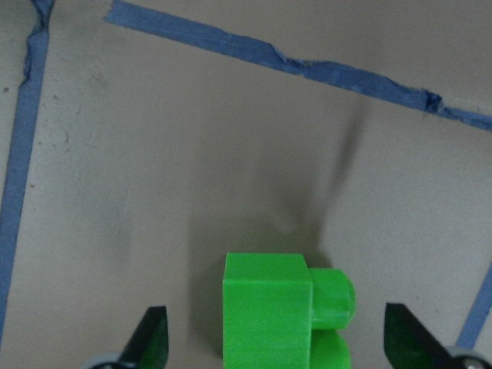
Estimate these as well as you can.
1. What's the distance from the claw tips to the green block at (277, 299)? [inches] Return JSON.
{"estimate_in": 0.6}
